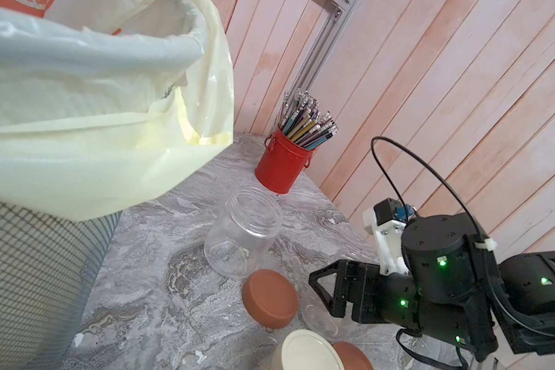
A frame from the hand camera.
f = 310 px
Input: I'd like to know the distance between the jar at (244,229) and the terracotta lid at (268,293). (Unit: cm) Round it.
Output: 10 cm
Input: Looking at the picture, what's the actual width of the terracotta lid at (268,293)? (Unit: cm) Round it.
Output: 8 cm
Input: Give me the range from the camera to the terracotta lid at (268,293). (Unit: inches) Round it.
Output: 17 in
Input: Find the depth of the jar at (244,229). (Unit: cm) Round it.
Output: 38 cm
